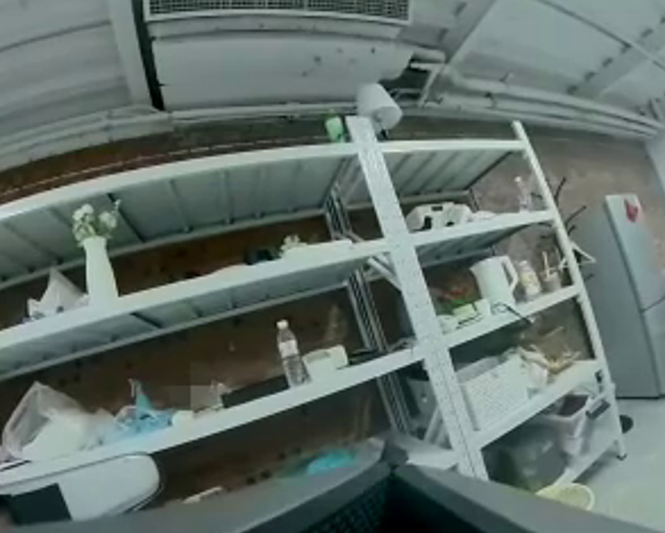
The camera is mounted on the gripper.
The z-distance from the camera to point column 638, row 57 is 85in.
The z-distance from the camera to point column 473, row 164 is 71in.
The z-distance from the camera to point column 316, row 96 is 79in.
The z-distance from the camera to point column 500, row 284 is 58in.
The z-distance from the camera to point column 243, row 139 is 79in.
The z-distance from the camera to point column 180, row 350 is 63in.
